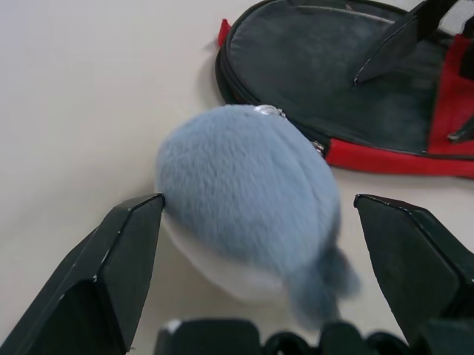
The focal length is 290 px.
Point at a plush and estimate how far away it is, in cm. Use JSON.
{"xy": [249, 195], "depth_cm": 8.7}
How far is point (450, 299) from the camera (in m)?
0.060
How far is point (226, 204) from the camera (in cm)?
8.8
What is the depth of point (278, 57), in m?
0.205
